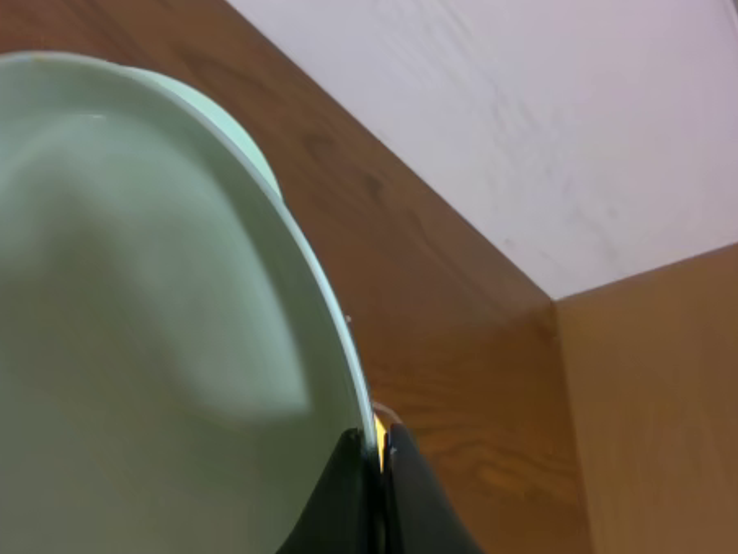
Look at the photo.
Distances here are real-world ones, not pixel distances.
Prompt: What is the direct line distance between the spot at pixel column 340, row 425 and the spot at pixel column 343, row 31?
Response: Straight line: 528mm.

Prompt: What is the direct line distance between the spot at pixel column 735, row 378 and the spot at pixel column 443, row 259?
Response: Straight line: 408mm.

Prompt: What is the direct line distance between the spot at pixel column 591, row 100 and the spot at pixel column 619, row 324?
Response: Straight line: 375mm.

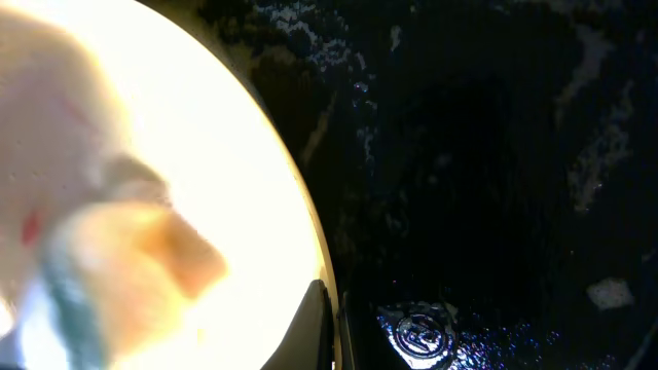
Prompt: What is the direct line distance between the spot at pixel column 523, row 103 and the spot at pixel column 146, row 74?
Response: Straight line: 104mm.

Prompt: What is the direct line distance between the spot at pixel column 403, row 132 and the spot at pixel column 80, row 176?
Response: Straight line: 114mm.

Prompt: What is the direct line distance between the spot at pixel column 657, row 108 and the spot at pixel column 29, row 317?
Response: Straight line: 202mm.

